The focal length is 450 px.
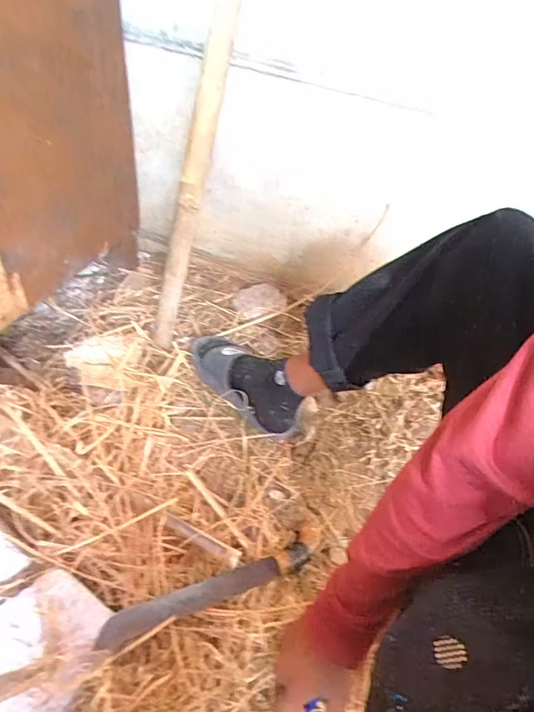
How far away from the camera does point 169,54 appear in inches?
30.98

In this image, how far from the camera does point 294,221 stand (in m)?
0.88

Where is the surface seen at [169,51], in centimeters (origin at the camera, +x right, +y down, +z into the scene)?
(-17.1, -53.2, 78.4)

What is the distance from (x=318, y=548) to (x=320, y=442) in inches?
6.58

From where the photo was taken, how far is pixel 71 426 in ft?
2.16

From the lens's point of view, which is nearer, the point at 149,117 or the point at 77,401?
the point at 77,401

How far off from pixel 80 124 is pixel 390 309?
0.60 m

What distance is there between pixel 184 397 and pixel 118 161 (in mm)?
483

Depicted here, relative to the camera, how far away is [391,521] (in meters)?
0.40

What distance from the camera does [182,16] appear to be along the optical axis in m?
0.69

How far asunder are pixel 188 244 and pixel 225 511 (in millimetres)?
431

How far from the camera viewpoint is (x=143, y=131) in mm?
904

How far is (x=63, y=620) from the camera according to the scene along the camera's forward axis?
491 millimetres

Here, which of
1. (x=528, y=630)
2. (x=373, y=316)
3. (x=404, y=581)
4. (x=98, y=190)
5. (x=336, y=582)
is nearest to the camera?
(x=528, y=630)

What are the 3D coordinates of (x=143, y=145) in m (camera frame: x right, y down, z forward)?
(-0.253, -0.433, 0.921)

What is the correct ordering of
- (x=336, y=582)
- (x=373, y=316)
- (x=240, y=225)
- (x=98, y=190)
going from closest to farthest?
(x=336, y=582)
(x=373, y=316)
(x=98, y=190)
(x=240, y=225)

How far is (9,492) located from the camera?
0.60m

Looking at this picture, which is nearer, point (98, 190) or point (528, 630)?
point (528, 630)

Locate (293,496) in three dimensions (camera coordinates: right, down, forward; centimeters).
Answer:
(4.2, 22.3, 70.8)

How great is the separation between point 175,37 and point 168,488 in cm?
73.7

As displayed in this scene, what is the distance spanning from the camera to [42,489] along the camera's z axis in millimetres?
611

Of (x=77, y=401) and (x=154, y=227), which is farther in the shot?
(x=154, y=227)
